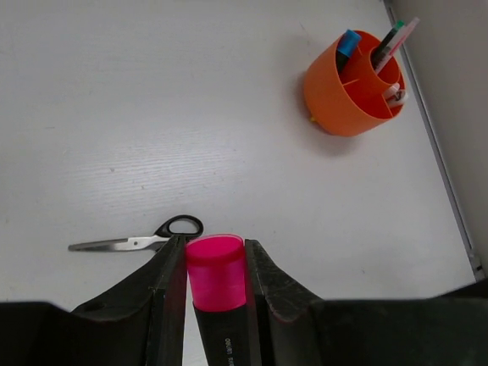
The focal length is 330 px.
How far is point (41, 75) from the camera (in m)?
0.385
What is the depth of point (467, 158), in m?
0.705
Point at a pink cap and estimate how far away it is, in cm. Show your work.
Location: (214, 274)
Edge pixels: (213, 236), (220, 311)
Size in the image = sqrt((220 - 213)^2 + (311 - 236)^2) = 75 px
Physical size: about 3.4 cm
Depth = focal length * physical size / size in the image = 330 * 3.4 / 75 = 15.0 cm
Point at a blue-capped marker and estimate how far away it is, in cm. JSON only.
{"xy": [347, 44], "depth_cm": 48.9}
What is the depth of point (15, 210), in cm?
34.7
